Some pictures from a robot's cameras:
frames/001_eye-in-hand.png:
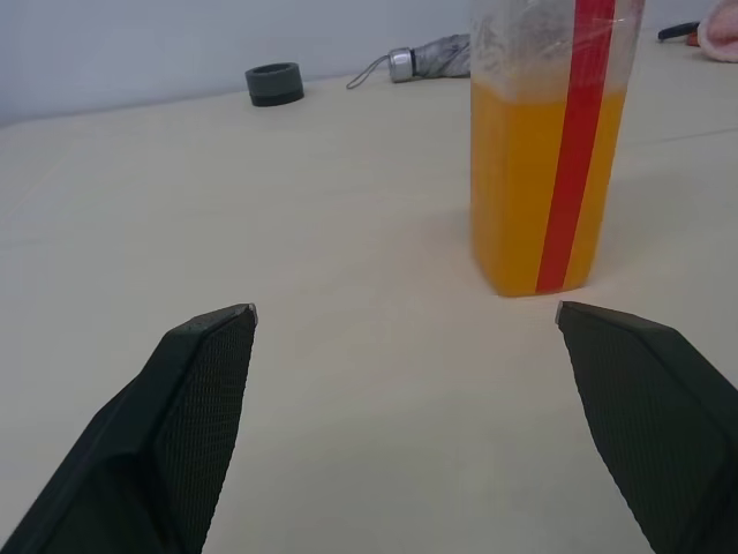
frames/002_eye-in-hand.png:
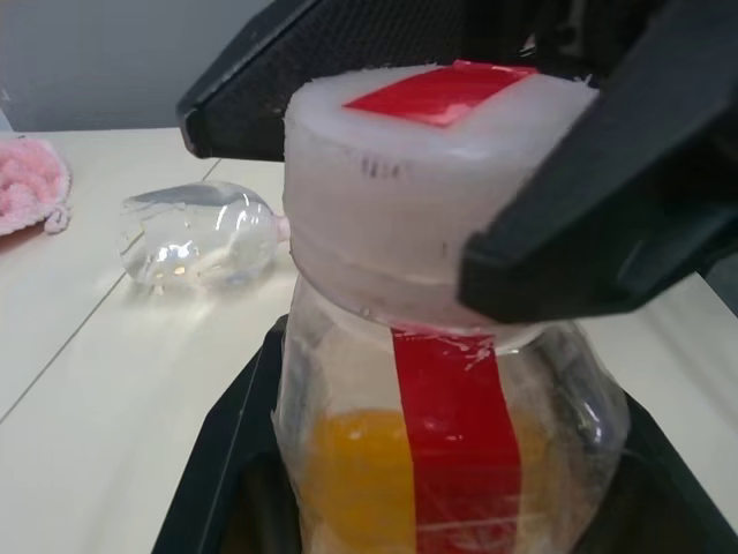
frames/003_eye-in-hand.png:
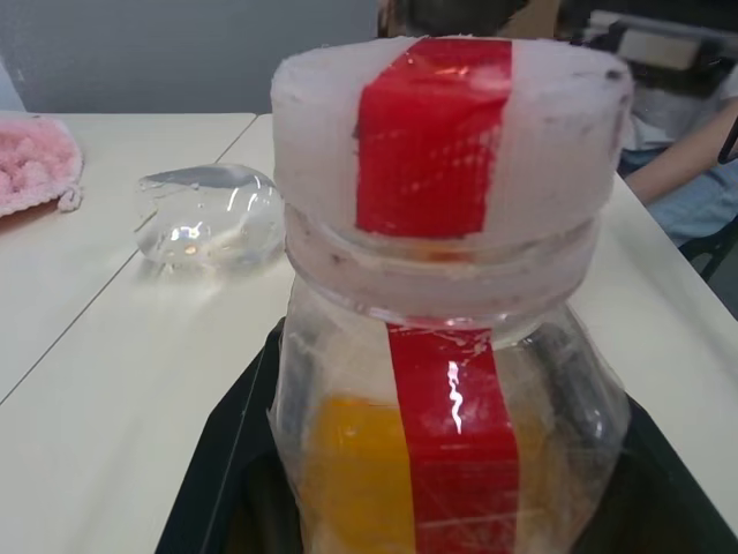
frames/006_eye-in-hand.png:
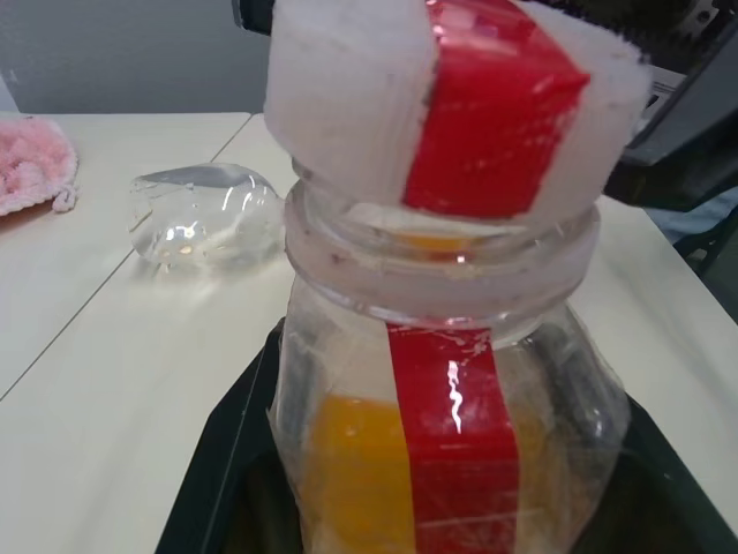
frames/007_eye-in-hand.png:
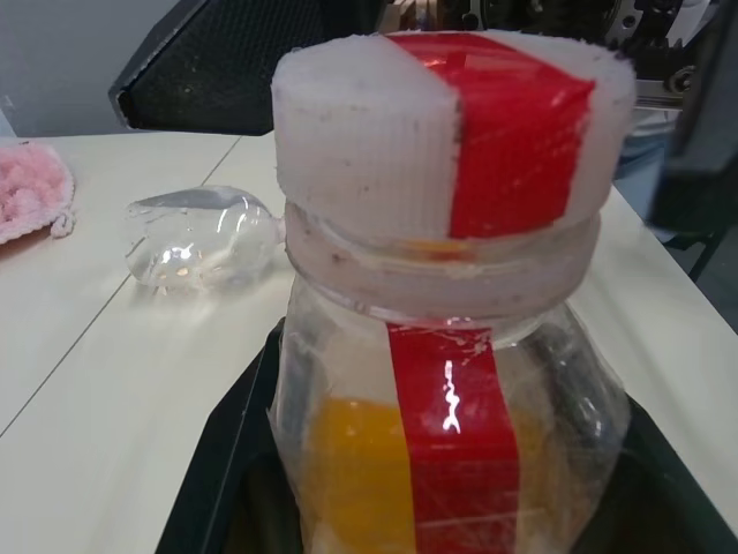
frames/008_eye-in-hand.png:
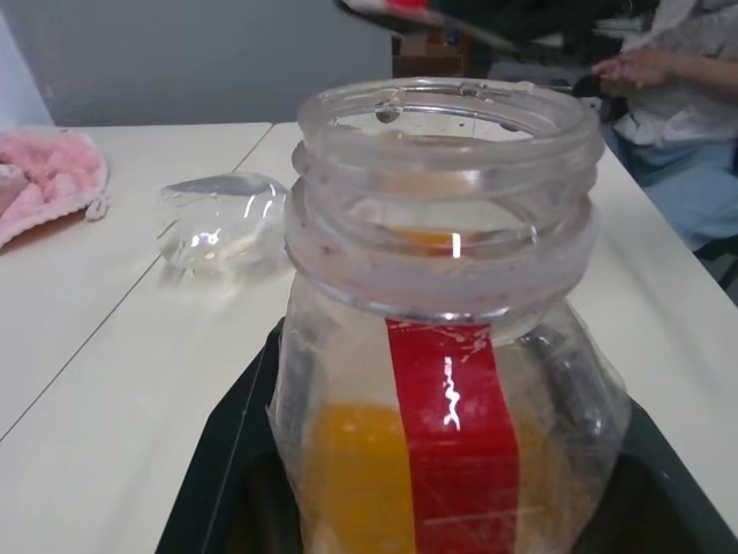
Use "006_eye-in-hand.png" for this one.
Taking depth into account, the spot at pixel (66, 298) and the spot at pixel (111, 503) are 166 millimeters apart.
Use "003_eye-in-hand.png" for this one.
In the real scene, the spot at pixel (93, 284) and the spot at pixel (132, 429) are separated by 140 millimeters, point to point.
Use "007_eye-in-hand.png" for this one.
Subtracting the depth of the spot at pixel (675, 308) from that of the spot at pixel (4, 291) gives 58 millimeters.
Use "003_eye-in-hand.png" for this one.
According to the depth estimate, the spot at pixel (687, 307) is 280 millimeters from the camera.
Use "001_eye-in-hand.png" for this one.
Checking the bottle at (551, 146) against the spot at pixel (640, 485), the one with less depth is the spot at pixel (640, 485).
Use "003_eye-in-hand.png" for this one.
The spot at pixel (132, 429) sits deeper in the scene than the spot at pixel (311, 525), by 154 millimeters.
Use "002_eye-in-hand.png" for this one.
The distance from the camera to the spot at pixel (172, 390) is 245 millimeters.
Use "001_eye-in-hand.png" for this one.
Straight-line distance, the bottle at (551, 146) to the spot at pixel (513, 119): 17 millimeters.
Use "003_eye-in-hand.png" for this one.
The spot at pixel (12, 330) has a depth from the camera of 277 millimeters.
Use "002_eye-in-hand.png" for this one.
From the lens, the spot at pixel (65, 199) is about 446 millimeters away.
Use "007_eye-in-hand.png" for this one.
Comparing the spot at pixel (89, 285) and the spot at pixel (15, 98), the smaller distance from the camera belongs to the spot at pixel (89, 285).
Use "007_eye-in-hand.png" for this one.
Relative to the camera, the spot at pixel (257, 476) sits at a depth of 59 millimeters.
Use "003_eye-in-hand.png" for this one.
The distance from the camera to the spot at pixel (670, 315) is 275 millimeters.
